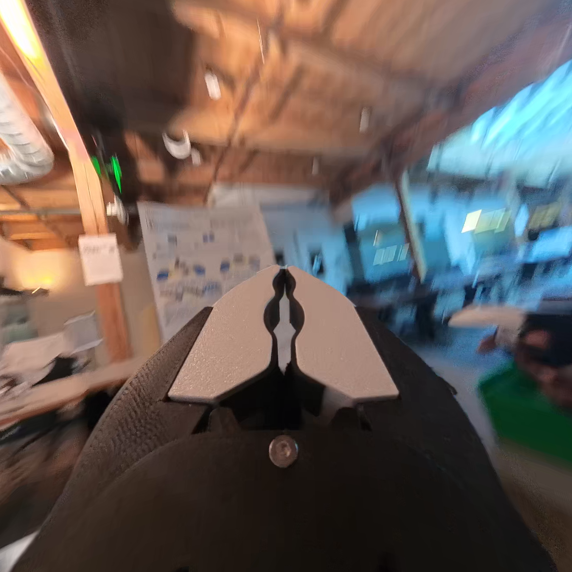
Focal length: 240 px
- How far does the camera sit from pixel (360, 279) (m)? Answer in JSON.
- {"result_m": 4.016}
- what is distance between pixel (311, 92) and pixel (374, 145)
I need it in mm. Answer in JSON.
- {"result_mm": 1932}
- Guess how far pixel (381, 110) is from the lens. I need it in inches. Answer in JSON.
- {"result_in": 145.4}
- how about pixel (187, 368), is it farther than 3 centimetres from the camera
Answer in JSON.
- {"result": true}
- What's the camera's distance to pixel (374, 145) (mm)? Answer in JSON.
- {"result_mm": 4466}
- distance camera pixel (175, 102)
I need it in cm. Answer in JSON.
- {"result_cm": 279.9}
